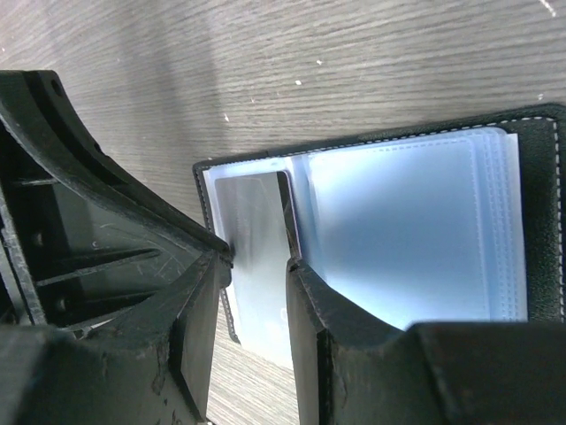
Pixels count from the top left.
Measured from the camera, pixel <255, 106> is 0.165 meters away.
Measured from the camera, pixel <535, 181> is 0.108 meters away.
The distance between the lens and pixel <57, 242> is 0.146 meters.
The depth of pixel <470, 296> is 0.127 meters.
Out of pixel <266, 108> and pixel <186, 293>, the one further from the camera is pixel <266, 108>.
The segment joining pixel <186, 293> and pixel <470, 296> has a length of 0.091 meters.
